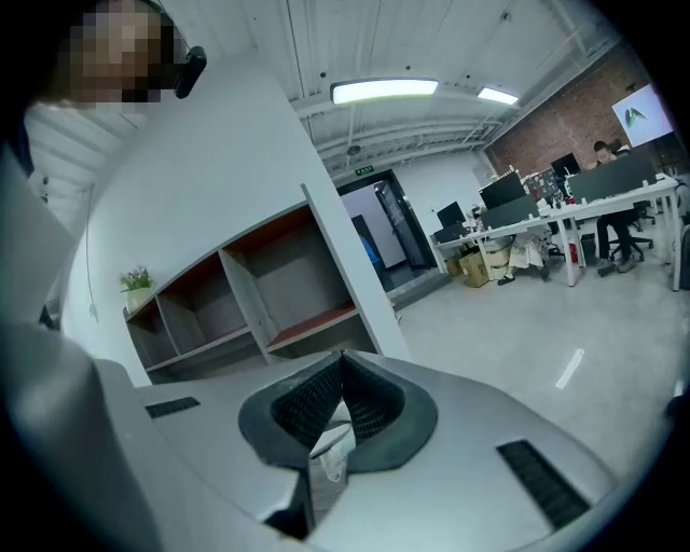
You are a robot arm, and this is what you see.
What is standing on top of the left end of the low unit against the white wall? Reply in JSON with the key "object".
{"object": "potted plant"}
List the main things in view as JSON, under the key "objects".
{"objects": ["gripper", "shelf unit", "potted plant", "doorway", "ceiling lights", "desks", "monitors", "cardboard box", "office chair", "people", "brick wall"]}
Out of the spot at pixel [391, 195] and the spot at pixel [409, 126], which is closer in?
The spot at pixel [409, 126].
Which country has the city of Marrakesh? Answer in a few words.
Morocco
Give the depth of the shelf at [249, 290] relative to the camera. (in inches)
Roughly 15.9 in.
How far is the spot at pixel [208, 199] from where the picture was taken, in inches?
Roughly 18.0 in.
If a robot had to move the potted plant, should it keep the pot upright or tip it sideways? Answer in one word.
Upright
